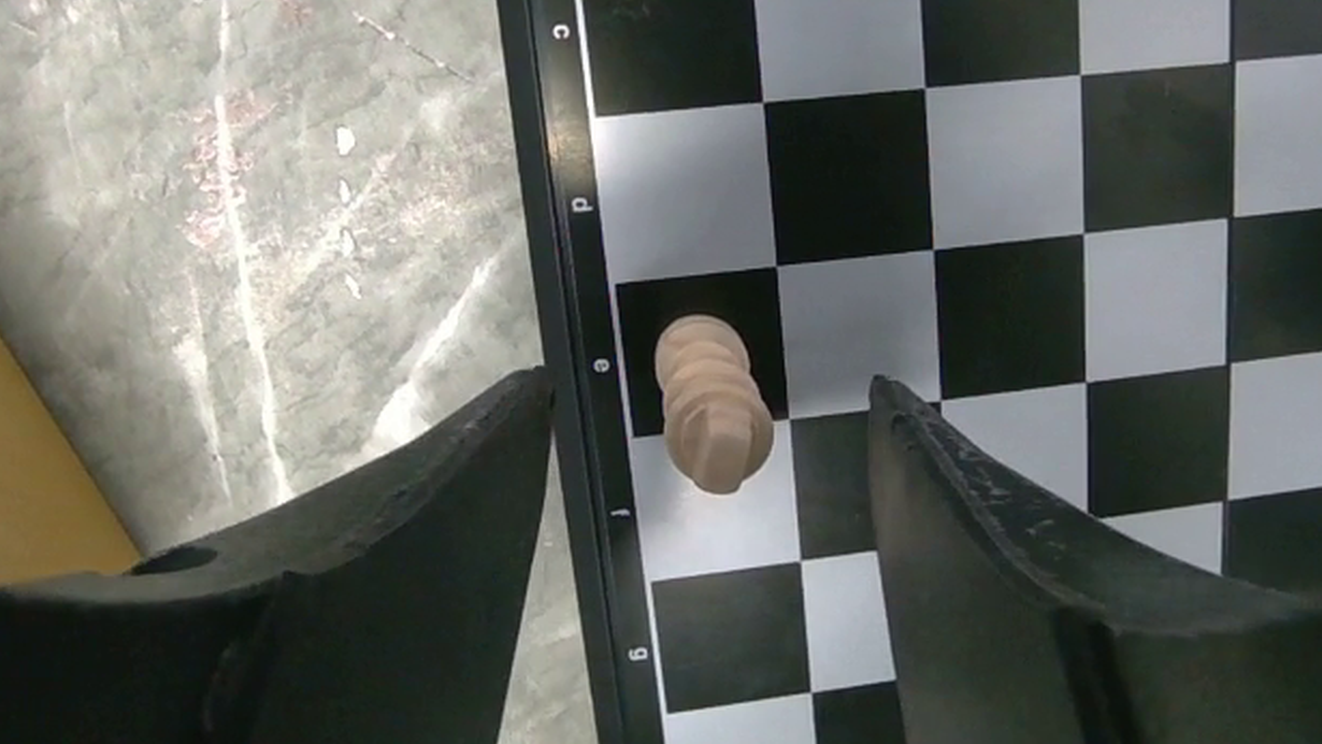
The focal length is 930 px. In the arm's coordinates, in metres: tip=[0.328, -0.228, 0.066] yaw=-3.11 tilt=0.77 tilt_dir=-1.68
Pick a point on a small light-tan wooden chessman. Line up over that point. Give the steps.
Small light-tan wooden chessman: at (714, 416)
Spot straight below the gripper: (709, 396)
Error right in the picture ≈ 0.000 m
Error up in the picture ≈ 0.001 m
Picture right, in the arm's axes = (cos(yaw), sin(yaw)) = (cos(-3.11), sin(-3.11)) = (-1.000, -0.032)
Picture up, in the arm's axes = (-sin(yaw), cos(yaw)) = (0.032, -1.000)
Move = error right × picture right + error up × picture up = 0.000 × (-1.000, -0.032) + 0.001 × (0.032, -1.000) = (0.000, -0.001) m
Goal = tip + move = (0.328, -0.228) + (0.000, -0.001) = (0.328, -0.229) m
Distance to move = √(0.000² + (-0.001)²) = 0.001 m
Lined up before moving (within 0.02 m)? 0.001 < 0.02, so yes
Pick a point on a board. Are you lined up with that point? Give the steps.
Board: at (1095, 87)
Spot straight below the gripper: (709, 396)
Error right in the picture ≈ 0.079 m
Error up in the picture ≈ 0.053 m
Picture right, in the arm's axes = (cos(yaw), sin(yaw)) = (cos(-3.11), sin(-3.11)) = (-1.000, -0.032)
Picture up, in the arm's axes = (-sin(yaw), cos(yaw)) = (0.032, -1.000)
Move = error right × picture right + error up × picture up = 0.079 × (-1.000, -0.032) + 0.053 × (0.032, -1.000) = (-0.077, -0.056) m
Goal = tip + move = (0.328, -0.228) + (-0.077, -0.056) = (0.251, -0.284) m
Distance to move = √((-0.077)² + (-0.056)²) = 0.095 m
Lined up (within 0.02 m)? 0.095 ≥ 0.02, so no
